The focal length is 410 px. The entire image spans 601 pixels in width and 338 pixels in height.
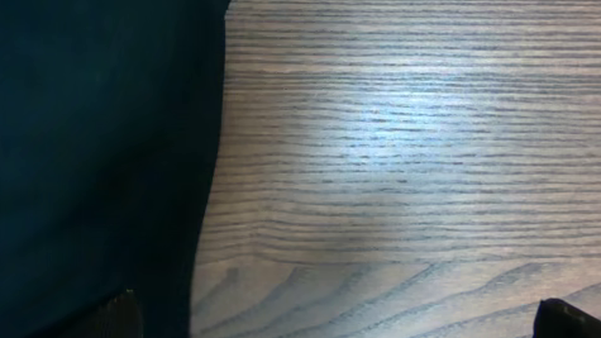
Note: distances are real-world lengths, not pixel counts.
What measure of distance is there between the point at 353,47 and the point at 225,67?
5.8 cm

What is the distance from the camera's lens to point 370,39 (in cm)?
18.5

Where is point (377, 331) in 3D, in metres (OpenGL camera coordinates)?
(0.038, -0.079, -0.197)

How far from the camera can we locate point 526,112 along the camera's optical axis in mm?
186

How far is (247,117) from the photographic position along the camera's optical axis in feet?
0.625

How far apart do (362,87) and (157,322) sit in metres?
0.144

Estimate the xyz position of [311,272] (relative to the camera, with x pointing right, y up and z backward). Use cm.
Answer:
(0.6, -4.9, -19.6)

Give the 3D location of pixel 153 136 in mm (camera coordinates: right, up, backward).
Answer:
(-64, 14, -187)

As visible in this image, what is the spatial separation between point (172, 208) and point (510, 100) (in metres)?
0.165

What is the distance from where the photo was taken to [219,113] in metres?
0.189

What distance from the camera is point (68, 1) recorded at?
173 mm

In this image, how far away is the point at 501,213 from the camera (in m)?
0.190

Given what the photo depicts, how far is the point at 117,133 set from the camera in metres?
0.185

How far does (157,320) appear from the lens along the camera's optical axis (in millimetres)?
197

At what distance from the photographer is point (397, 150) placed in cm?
18.9

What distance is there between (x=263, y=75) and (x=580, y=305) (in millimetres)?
192

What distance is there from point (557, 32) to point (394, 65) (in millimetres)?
80

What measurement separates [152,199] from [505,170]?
16.5 cm
